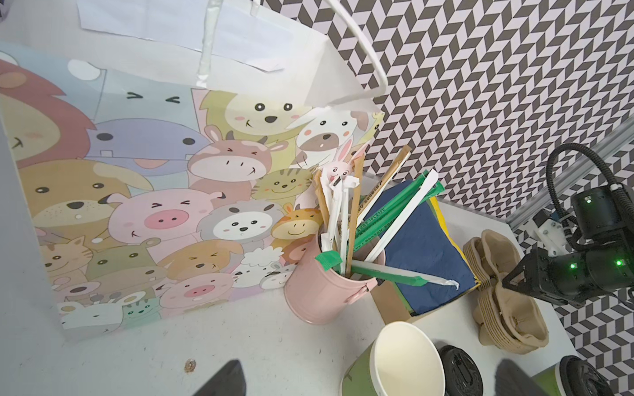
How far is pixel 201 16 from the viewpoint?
249mm

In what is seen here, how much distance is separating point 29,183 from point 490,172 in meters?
0.79

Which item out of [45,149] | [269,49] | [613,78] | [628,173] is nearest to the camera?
[45,149]

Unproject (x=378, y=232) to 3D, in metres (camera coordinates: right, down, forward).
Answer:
(0.084, 0.044, 0.381)

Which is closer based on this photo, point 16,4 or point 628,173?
point 16,4

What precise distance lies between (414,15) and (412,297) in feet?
1.36

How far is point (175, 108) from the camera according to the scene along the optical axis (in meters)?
0.16

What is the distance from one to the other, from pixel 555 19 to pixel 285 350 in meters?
0.66

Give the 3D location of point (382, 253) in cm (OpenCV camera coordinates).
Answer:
(8.9, 7.0, 38.2)

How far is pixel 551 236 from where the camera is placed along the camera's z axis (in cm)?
44.4

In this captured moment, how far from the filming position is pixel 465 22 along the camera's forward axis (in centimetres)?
46.3

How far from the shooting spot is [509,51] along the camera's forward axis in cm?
49.9

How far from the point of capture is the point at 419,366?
0.32 metres

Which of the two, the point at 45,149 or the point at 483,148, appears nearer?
the point at 45,149

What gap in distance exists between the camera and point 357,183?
27.1 cm

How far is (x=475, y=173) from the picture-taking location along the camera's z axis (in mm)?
703

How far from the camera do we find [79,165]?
17.1 centimetres

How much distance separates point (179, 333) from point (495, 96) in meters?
0.65

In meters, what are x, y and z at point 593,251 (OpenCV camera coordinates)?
(0.376, 0.068, 0.351)

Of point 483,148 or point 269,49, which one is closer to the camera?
point 269,49

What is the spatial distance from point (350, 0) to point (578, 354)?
84.3 cm

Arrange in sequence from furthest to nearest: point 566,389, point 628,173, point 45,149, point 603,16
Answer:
1. point 628,173
2. point 603,16
3. point 566,389
4. point 45,149

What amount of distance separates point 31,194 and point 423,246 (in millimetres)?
438
